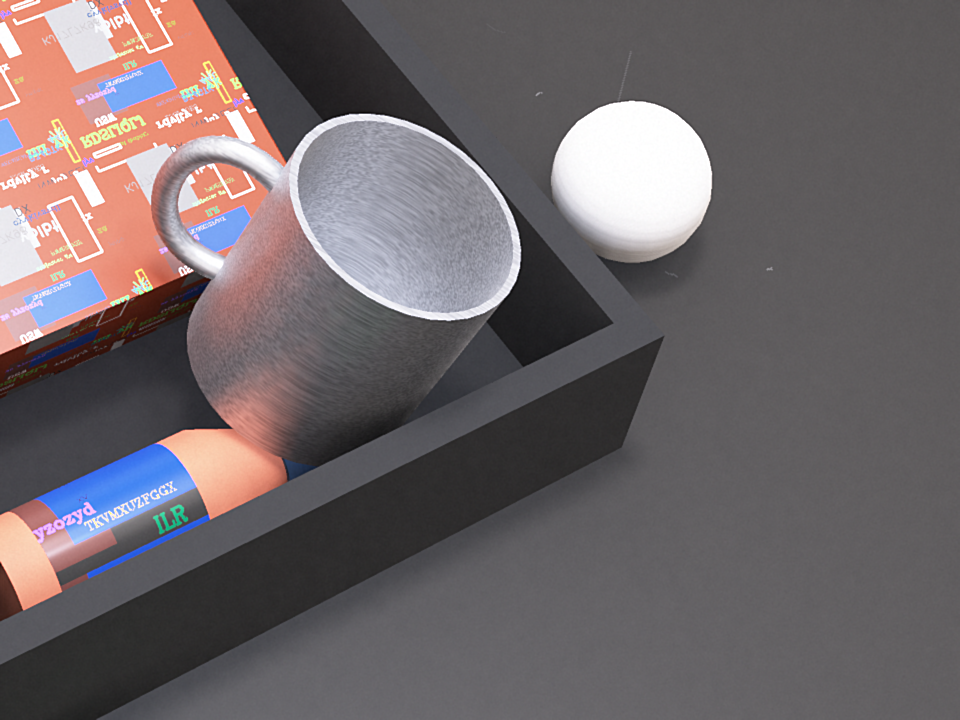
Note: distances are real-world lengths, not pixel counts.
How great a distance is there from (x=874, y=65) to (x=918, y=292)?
0.133 metres

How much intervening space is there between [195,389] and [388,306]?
154 mm

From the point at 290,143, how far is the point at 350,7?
7.5 centimetres

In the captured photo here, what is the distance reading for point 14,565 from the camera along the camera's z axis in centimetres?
80.8

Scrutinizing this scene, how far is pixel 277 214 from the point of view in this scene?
0.807m

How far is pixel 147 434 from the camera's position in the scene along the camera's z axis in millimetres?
903

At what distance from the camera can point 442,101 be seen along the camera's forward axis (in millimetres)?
933

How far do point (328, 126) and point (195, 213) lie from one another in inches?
3.42

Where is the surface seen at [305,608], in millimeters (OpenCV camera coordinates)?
(-64, 92, 871)

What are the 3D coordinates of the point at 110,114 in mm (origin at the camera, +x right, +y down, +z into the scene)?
(-140, -93, 893)

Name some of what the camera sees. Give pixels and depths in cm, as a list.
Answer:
- bottle (129, 510): 82.8 cm

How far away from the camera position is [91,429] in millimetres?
900

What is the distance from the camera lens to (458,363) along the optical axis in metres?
0.948

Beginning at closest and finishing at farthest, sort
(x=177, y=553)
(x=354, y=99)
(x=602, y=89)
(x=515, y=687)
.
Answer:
(x=177, y=553) < (x=515, y=687) < (x=354, y=99) < (x=602, y=89)

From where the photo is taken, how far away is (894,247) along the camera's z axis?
1029mm

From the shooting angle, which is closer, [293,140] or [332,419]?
[332,419]

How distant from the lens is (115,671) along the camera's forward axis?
812 millimetres

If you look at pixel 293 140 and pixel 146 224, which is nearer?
pixel 146 224
